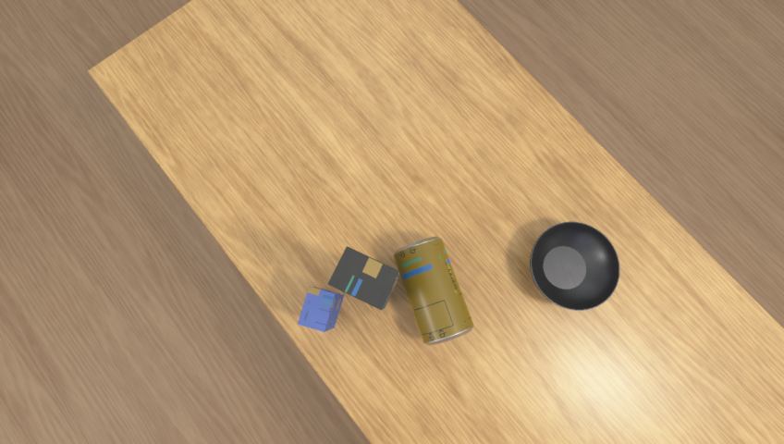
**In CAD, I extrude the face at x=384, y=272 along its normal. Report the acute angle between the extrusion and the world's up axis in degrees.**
0

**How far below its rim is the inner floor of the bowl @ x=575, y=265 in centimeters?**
3.2

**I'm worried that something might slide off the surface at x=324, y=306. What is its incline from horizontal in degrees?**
0

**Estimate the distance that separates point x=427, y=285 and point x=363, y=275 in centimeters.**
14.9

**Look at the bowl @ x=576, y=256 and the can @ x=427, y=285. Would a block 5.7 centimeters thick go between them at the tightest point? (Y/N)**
Y

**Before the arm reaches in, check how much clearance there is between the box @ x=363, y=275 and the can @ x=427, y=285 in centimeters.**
0.6

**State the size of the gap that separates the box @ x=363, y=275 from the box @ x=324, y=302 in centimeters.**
1.0

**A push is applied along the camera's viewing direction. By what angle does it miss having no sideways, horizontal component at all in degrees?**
11

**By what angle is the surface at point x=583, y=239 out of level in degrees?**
43

